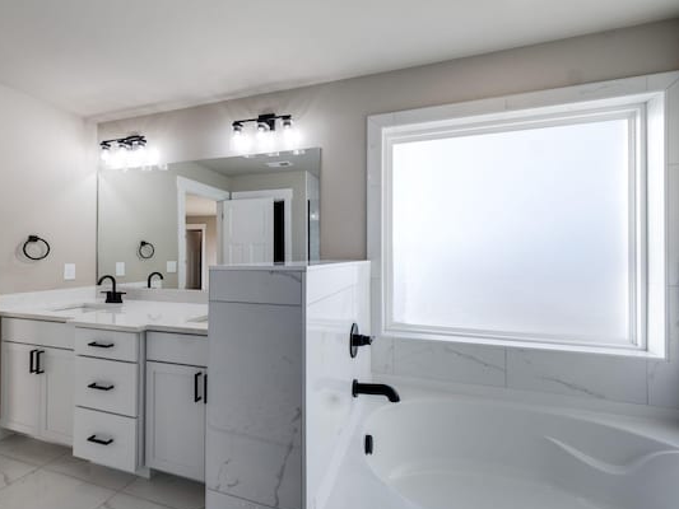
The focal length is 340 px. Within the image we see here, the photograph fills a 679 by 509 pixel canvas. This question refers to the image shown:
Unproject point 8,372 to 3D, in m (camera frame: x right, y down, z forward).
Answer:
(-2.14, 0.76, 2.05)

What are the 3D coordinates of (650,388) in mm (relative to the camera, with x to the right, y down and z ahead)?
(1470, 636, 1703)

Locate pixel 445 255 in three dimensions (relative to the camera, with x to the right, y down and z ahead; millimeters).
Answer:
(641, 1, 2105)

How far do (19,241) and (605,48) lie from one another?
3.65 metres

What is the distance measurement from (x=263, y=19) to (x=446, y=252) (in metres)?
1.60

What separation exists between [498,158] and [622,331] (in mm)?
1123

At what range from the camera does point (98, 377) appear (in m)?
1.72

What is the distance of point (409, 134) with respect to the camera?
6.96 ft

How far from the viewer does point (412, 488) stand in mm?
1683

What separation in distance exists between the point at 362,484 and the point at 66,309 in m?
2.26

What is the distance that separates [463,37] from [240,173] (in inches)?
60.2

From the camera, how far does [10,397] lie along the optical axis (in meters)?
2.04

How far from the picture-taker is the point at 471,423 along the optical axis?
181 cm

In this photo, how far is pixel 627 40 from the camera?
5.61 feet

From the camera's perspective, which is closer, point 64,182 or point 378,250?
point 378,250

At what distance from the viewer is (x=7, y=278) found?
2097 millimetres

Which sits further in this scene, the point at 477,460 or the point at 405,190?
the point at 405,190

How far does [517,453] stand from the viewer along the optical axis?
5.75ft

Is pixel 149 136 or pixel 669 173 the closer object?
pixel 669 173

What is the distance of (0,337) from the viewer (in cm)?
208

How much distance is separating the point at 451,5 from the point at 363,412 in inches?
76.1
